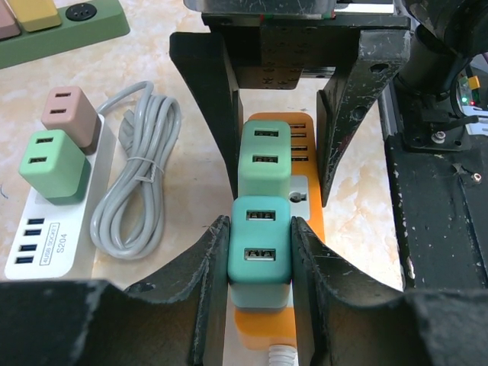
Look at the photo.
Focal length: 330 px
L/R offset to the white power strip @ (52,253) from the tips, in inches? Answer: Something like 6.1 inches left.
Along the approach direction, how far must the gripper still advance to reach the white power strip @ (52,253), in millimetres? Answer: I'd say 34 millimetres.
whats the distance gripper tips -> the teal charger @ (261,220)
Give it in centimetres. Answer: It's 0.9 centimetres.
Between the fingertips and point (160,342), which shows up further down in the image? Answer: Point (160,342) is further down in the image.
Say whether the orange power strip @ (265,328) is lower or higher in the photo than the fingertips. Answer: The orange power strip @ (265,328) is lower in the photo.
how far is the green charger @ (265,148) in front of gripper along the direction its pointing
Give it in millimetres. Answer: The green charger @ (265,148): 37 millimetres.
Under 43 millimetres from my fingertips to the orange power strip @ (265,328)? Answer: no
